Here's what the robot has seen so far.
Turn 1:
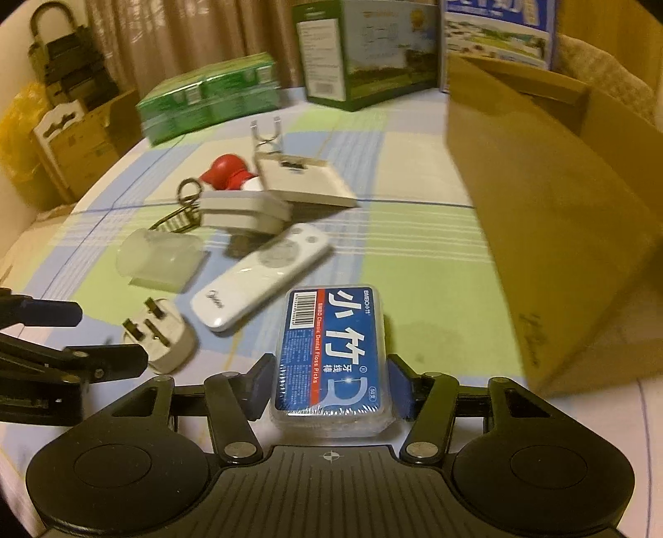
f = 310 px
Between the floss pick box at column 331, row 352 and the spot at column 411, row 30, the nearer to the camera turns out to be the floss pick box at column 331, row 352.
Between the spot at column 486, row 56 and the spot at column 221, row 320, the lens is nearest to the spot at column 221, row 320.
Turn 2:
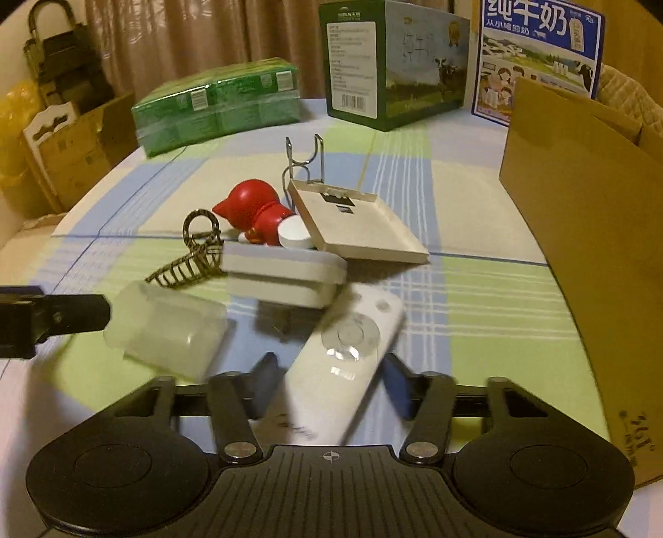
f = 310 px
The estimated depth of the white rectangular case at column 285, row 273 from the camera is 0.151 metres.
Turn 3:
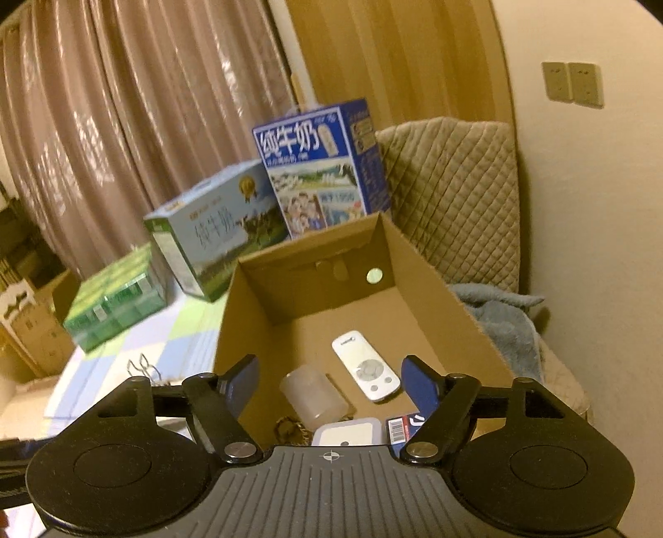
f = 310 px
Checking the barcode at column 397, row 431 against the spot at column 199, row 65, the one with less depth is the barcode at column 397, row 431.
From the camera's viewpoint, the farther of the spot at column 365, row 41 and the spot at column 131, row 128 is the spot at column 131, row 128.
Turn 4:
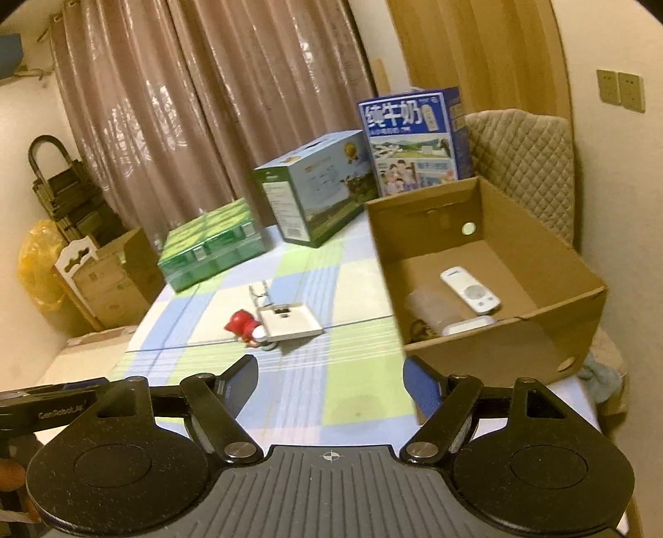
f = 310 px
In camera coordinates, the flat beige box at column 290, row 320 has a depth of 0.495 metres.
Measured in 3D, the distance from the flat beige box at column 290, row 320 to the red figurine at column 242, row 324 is 0.081 metres.
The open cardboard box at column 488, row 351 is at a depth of 0.238 metres.
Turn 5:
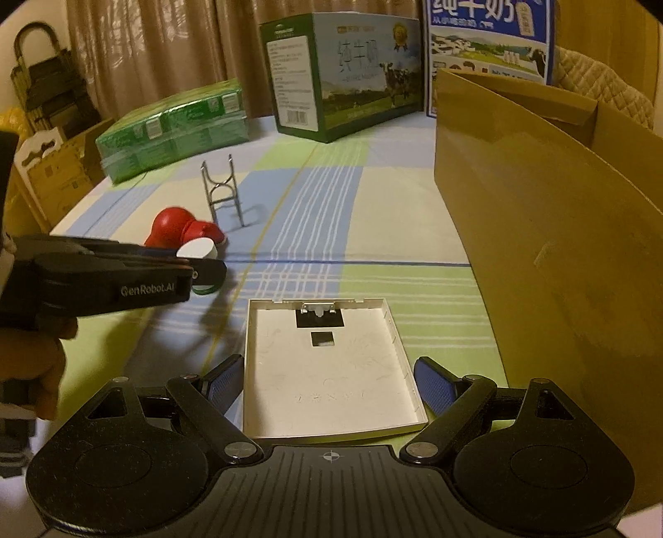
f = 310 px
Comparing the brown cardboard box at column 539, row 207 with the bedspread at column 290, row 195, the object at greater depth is the bedspread.
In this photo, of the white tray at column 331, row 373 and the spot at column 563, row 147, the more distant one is the white tray at column 331, row 373.
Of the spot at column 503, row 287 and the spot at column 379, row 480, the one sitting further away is the spot at column 503, row 287.
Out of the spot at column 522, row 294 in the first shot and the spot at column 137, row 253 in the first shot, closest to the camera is the spot at column 522, row 294 in the first shot.
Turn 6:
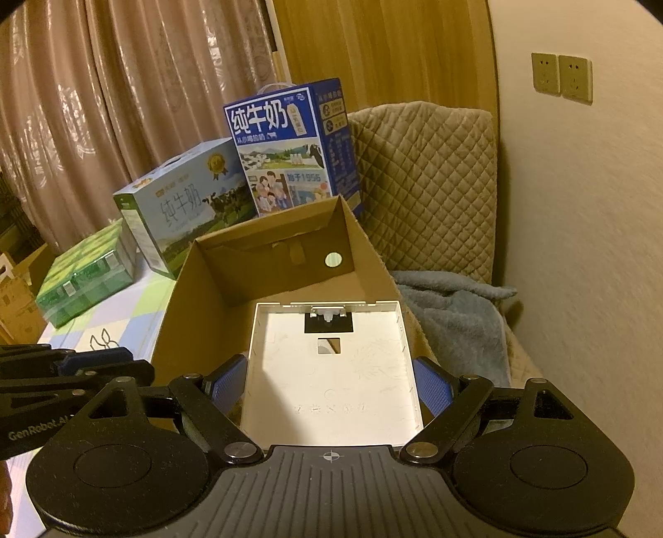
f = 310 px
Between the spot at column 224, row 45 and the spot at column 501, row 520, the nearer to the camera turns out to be the spot at column 501, row 520.
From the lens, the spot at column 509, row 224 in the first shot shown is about 0.183 metres away.
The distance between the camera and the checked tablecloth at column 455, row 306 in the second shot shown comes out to 0.194 metres.
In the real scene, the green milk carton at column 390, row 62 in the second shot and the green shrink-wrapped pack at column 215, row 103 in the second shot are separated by 0.257 metres, point to point.
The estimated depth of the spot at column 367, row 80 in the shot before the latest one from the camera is 0.402 metres.
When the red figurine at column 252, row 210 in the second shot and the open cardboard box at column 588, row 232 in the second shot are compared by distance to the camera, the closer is the open cardboard box.
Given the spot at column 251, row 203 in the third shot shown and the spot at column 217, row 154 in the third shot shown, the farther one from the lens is the spot at column 217, row 154 in the third shot shown.
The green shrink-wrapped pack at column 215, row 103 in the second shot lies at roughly 0.383 metres from the camera.
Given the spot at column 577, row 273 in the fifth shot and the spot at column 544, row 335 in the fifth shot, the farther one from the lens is the spot at column 544, row 335 in the fifth shot.
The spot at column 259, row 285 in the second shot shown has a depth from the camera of 0.157 metres.
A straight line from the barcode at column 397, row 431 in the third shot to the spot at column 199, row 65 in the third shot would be 1.581 metres long.
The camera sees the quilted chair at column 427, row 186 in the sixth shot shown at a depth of 0.652 metres.
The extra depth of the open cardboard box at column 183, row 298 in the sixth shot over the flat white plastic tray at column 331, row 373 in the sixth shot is 0.178 metres.
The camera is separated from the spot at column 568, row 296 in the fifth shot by 0.091 metres.
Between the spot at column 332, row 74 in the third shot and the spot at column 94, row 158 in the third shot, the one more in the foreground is the spot at column 332, row 74 in the third shot.
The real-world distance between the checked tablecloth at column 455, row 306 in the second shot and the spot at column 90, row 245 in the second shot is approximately 0.367 metres.
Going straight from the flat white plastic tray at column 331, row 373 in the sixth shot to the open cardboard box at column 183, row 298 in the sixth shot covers 0.244 metres.
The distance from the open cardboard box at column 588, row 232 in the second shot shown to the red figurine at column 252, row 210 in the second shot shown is 0.245 metres.
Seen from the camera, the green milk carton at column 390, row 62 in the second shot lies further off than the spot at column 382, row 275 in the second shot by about 0.112 metres.
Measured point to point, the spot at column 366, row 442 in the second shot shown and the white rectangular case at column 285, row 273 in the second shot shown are 0.093 metres apart.
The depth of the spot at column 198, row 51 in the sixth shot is 1.007 metres.
